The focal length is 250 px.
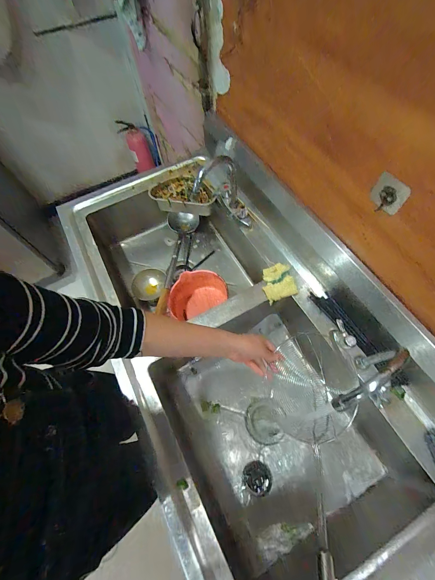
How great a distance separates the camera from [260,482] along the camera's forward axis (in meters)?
0.626

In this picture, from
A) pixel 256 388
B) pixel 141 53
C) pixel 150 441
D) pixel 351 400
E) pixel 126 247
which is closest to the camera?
pixel 351 400

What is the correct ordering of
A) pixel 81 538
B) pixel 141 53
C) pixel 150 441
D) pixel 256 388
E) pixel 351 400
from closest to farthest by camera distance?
1. pixel 351 400
2. pixel 81 538
3. pixel 150 441
4. pixel 256 388
5. pixel 141 53

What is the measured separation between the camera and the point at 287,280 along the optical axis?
66.1 centimetres

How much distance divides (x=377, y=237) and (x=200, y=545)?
0.706 m

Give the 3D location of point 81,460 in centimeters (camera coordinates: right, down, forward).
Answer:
(-25.7, 32.3, 48.3)

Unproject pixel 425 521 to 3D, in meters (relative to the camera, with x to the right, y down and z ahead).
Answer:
(0.366, 0.407, 0.449)

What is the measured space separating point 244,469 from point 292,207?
70.7cm

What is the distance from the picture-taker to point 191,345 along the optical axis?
0.459 m

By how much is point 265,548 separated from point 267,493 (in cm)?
10.1

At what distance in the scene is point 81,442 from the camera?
494mm

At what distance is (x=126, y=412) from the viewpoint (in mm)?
551

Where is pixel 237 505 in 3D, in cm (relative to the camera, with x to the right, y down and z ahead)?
(4.7, 51.3, 60.6)

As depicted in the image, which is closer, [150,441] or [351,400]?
[351,400]

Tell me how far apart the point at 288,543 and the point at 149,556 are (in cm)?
79.9

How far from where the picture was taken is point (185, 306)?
842 millimetres

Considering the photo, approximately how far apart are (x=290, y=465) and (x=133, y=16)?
1.501m

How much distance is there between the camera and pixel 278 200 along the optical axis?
729 millimetres

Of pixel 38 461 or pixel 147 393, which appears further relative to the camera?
pixel 147 393

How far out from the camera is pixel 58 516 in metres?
0.431

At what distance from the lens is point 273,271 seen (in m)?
0.676

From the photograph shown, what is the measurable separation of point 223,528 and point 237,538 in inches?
1.37

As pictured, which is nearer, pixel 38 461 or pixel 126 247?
pixel 38 461
